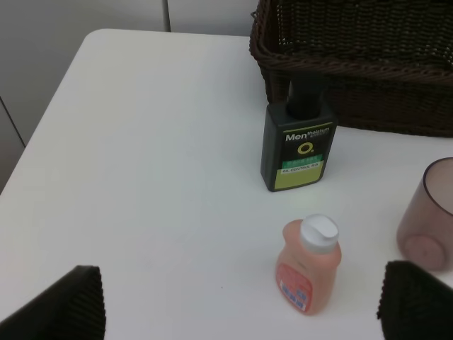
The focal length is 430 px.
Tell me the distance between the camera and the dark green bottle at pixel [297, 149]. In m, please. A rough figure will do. 0.48 m
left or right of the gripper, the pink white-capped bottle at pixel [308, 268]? right
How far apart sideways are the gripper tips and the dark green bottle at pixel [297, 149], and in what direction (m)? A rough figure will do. right by 0.07 m
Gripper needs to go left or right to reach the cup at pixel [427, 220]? right
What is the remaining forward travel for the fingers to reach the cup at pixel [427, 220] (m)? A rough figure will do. 0.25 m
